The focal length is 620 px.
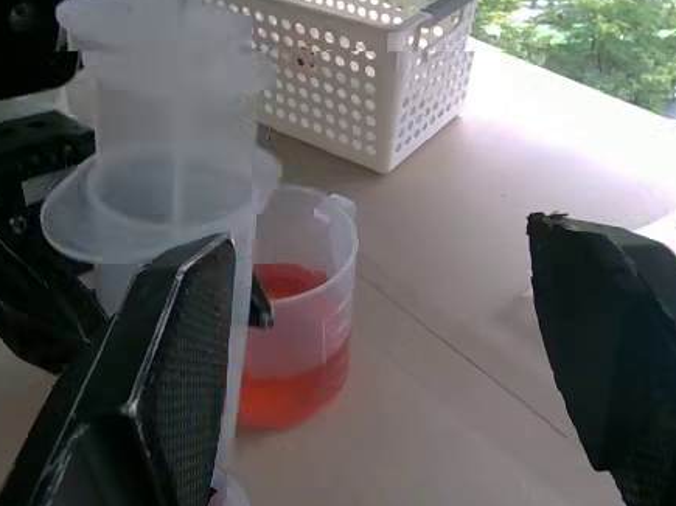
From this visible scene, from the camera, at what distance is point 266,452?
1.067ft

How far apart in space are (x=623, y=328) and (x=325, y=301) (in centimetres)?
21.9

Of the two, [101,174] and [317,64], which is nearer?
[101,174]

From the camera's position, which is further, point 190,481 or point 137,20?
point 137,20

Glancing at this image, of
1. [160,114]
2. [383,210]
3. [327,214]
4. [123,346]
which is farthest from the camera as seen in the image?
[383,210]

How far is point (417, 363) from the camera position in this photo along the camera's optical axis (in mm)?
367

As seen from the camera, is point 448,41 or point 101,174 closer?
point 101,174

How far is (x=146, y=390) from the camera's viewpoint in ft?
0.203

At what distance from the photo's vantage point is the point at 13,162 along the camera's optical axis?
0.559ft

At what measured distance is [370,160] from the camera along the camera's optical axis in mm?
498

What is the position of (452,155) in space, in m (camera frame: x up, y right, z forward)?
(0.083, 0.097, 0.517)

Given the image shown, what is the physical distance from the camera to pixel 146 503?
65 millimetres

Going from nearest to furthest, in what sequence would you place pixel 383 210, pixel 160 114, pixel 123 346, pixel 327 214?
pixel 123 346 → pixel 160 114 → pixel 327 214 → pixel 383 210

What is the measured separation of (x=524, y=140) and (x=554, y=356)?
47.3 centimetres

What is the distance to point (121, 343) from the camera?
0.066m

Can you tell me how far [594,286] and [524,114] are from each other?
52.1cm

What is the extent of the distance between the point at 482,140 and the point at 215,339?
48.3cm

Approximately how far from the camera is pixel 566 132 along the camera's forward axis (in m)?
0.542

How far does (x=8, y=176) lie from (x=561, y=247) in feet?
0.497

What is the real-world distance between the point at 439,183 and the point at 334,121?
3.88 inches

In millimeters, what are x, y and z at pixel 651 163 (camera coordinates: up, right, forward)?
(74, 259, 508)

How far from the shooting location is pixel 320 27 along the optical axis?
1.466ft

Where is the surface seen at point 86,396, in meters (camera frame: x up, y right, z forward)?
(-0.014, -0.025, 0.061)
